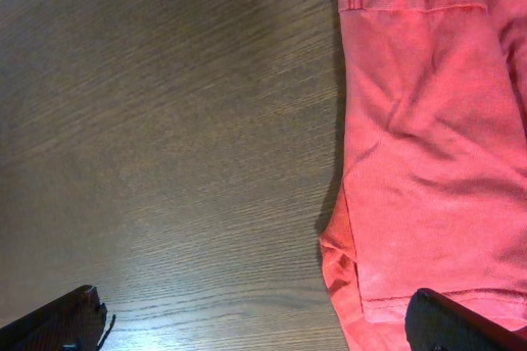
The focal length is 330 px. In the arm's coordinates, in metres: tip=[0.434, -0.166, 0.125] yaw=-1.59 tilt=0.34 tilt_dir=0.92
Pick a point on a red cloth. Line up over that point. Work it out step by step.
Red cloth: at (458, 217)
Where the gripper would land: (309, 191)
Gap right in the picture ≈ 0.087 m
Gap up in the picture ≈ -0.006 m
Picture right, in the arm's axes = (cos(yaw), sin(yaw)) = (cos(-1.59), sin(-1.59)) = (-0.019, -1.000)
Picture up, in the arm's axes = (-sin(yaw), cos(yaw)) = (1.000, -0.019)
Move = gap right × picture right + gap up × picture up = 0.087 × (-0.019, -1.000) + (-0.006) × (1.000, -0.019) = (-0.008, -0.087) m
New position = tip + move = (0.434, -0.166) + (-0.008, -0.087) = (0.426, -0.253) m
Length of the move = √((-0.008)² + (-0.087)²) = 0.087 m
Lined up before the move (within 0.02 m)? 0.087 ≥ 0.02, so no
